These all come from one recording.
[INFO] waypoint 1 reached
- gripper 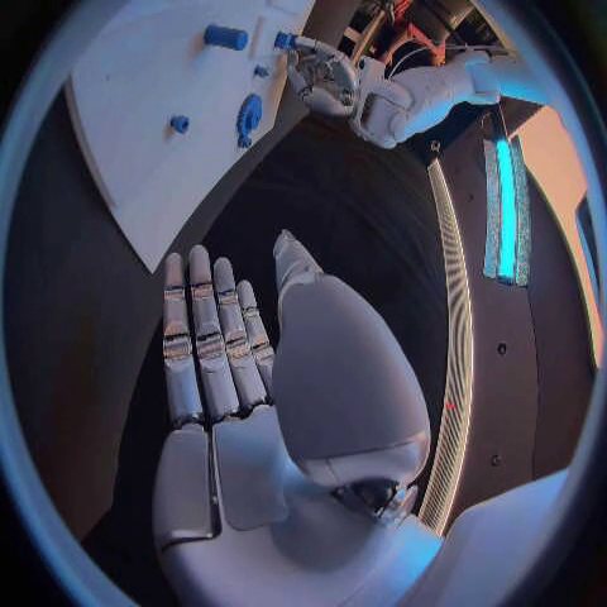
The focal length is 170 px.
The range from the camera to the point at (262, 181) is 413 mm.
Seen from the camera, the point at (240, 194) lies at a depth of 378 mm.
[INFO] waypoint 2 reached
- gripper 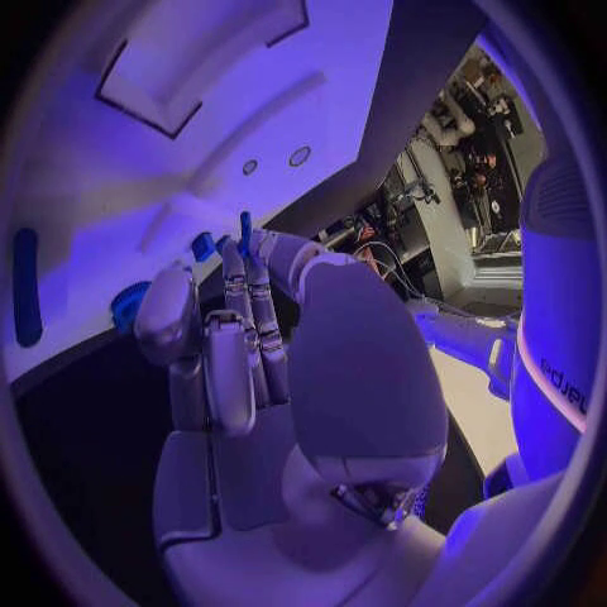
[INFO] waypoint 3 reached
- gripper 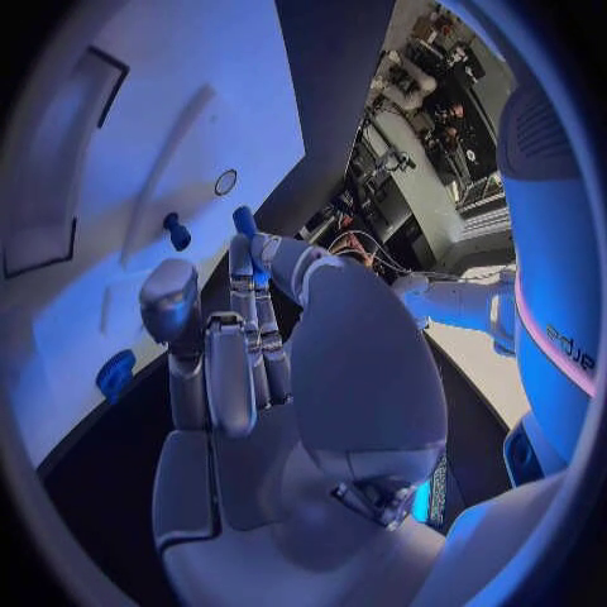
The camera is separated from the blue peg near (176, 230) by 95 mm.
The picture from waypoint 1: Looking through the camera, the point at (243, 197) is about 379 mm away.
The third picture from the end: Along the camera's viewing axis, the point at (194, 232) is 269 mm out.
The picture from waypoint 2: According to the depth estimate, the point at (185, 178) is 87 mm from the camera.
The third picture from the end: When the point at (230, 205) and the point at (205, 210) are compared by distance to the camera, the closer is the point at (205, 210).
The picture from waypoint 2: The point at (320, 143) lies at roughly 138 mm from the camera.
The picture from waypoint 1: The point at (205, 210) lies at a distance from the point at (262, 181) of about 200 mm.
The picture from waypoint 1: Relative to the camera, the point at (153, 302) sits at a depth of 219 mm.
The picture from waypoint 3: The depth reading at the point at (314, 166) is 253 mm.
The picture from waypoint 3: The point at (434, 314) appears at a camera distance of 359 mm.
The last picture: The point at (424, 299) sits 377 mm from the camera.
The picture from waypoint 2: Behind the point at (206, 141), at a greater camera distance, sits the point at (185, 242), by 72 mm.
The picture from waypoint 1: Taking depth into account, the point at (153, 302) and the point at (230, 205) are 245 mm apart.
